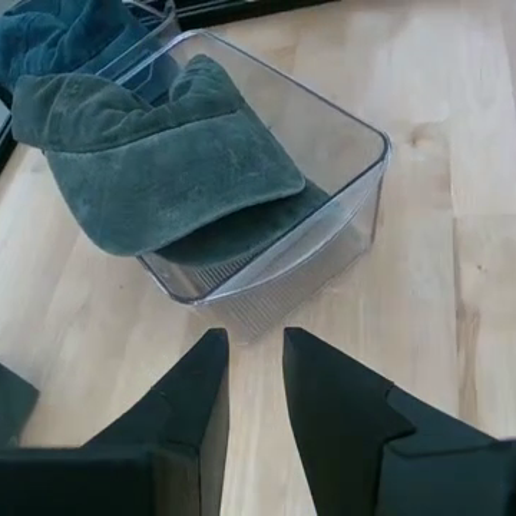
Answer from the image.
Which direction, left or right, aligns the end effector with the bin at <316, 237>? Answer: right
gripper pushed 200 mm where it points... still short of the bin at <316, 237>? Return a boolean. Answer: False
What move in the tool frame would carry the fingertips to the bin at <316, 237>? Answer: Right by 52 mm, down by 22 mm, forward by 159 mm
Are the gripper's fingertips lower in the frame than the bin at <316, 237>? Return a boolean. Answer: True
